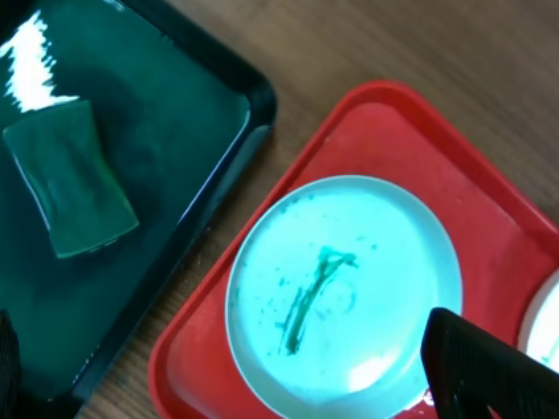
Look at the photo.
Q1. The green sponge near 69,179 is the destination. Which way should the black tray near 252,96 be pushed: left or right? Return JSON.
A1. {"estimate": "left"}

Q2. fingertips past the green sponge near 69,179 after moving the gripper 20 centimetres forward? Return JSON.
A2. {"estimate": true}

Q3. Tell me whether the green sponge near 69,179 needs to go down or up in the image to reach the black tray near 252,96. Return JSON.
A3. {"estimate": "up"}

